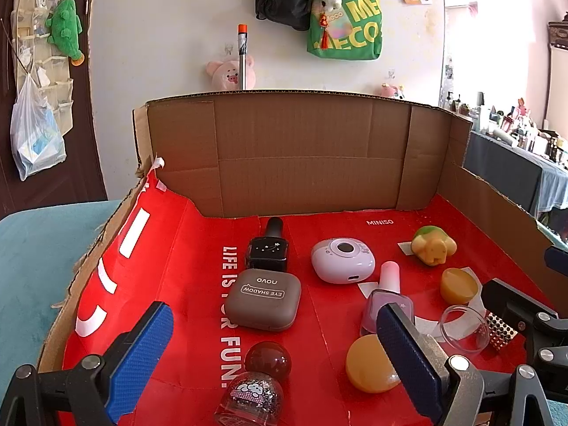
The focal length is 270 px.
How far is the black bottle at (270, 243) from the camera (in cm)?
22.7
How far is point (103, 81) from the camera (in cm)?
90.9
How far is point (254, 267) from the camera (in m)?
0.215
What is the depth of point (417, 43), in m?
0.974
